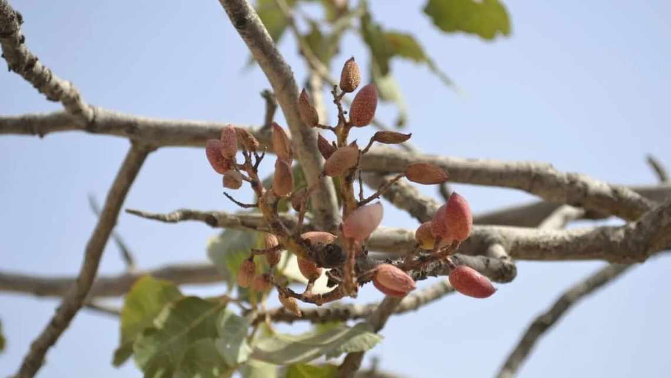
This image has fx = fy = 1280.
**Estimate how far from the lens the unripe pistachio at (453, 220) is. Measure in mm. Leave out the unit.**
496

**does the green leaf at (315, 344) sit closer to the lens than the pistachio cluster does
Yes or no?**
No

**From the camera, how far is the spot at pixel (173, 324)? Measure in mm. Leave out the unit.**
719

